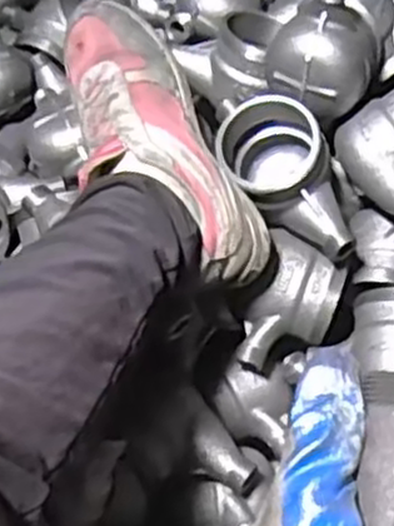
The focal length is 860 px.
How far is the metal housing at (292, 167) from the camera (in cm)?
65.1
